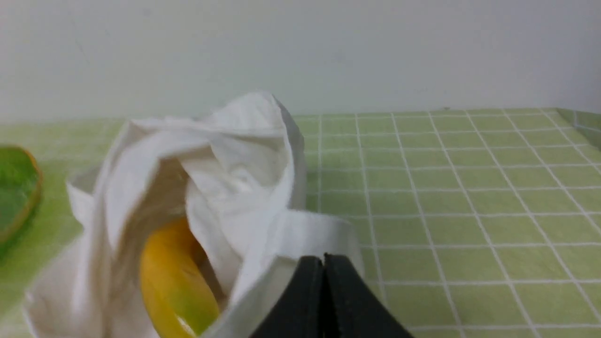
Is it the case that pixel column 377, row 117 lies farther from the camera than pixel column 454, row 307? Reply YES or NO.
YES
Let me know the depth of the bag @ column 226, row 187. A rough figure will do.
285 millimeters
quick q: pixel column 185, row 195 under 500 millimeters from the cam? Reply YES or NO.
YES
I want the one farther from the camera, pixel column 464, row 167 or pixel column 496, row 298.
pixel column 464, row 167
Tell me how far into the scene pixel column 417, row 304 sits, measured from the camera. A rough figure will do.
317 millimeters
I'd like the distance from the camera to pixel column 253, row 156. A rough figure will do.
297 millimeters
